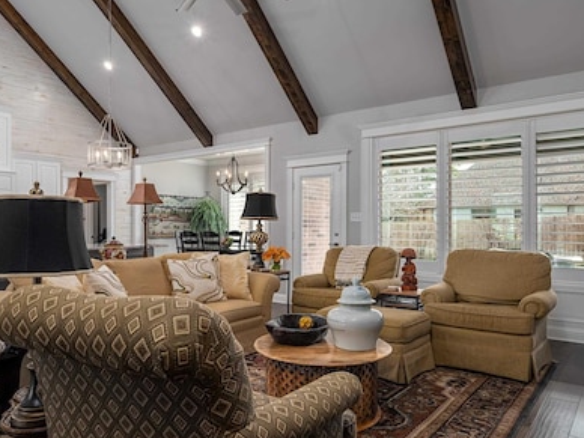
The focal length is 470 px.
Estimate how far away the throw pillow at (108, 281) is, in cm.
332.0
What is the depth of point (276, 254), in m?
5.31
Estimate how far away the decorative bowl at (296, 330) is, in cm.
277.3
